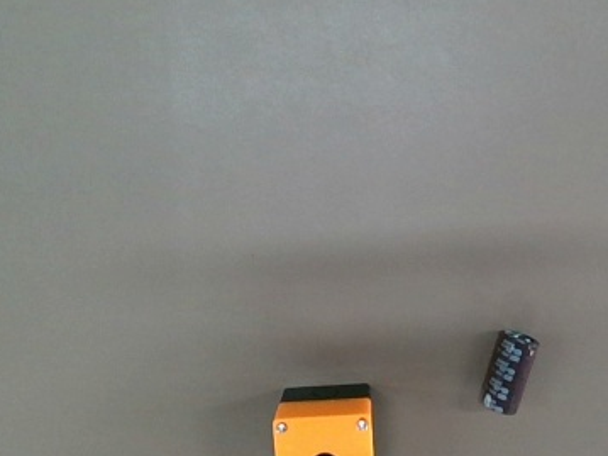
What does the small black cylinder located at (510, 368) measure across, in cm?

3.1 cm

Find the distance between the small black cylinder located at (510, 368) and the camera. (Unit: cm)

51.4 cm

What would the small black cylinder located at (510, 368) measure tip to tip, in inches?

2.6 in

